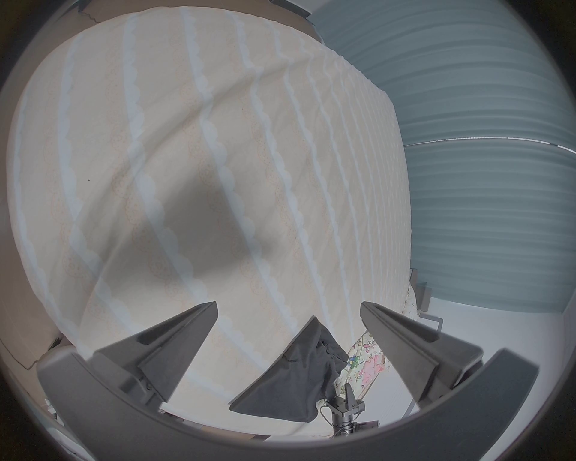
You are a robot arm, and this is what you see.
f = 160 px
| further back: the surface at 313,263 or the surface at 230,197 | The surface at 313,263 |
| further back: the surface at 420,263 or the surface at 290,177 | The surface at 420,263 |
| further back: the surface at 314,335 or the surface at 215,187 | The surface at 314,335 |
| the surface at 288,322 depth | 8.7 inches |
| distance the surface at 288,322 to the surface at 230,197 | 7.9 inches |
| dist the surface at 290,177 to the surface at 215,187 | 4.0 inches |
